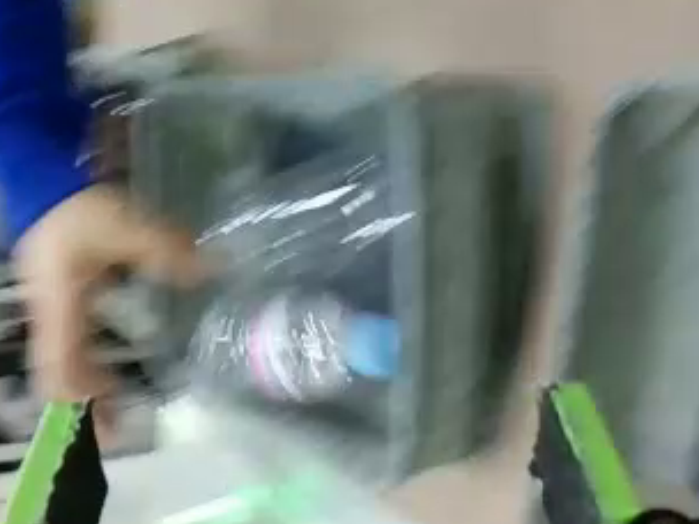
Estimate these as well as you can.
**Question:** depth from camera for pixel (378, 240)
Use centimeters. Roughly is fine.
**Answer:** ~56 cm

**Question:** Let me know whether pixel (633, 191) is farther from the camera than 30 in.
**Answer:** no

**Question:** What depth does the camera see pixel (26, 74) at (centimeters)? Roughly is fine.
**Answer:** ~46 cm

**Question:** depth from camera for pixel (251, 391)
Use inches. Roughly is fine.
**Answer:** ~23 in

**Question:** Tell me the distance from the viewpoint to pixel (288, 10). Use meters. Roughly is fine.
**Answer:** ~0.65 m

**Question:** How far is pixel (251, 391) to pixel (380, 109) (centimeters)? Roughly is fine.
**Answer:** ~24 cm

